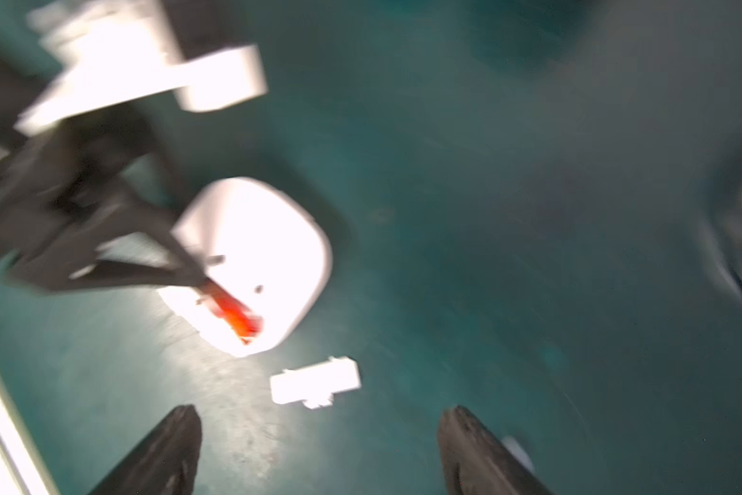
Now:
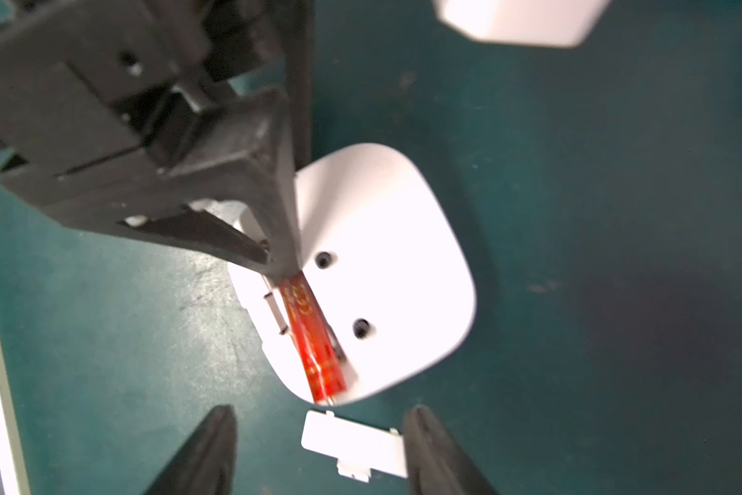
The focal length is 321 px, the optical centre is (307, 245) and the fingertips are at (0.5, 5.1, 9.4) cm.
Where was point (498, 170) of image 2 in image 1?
[321, 160]
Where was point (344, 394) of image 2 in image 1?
[260, 335]
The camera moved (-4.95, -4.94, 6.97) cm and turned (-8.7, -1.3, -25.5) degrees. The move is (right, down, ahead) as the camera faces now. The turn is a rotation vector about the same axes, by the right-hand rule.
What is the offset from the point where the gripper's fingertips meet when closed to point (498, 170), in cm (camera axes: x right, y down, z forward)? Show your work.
In image 1: (321, 160)
Lens distortion: small
Corrected for the turn = (321, 160) rotated by (8.7, 1.3, 25.5) degrees = (377, 124)
Parallax in x = 377 - 498 = -121 px
Pixels from centre = 377 - 307 = 70 px
Depth = (focal length * move right - pixels from centre * move ahead) / parallax = (321 * (-4.95) - 70 * 6.97) / (-121) = (-1588.95 - 487.9) / (-121) = -2076.85 / (-121) = 17.2 cm
Right of the camera: about 10.2 cm
Down from the camera: about -3.8 cm
Offset = (right, down, depth) - fingertips = (10.2, -3.8, 17.2) - (0.5, 5.1, 9.4) = (9.7, -8.9, 7.8) cm
Between the fingers? no
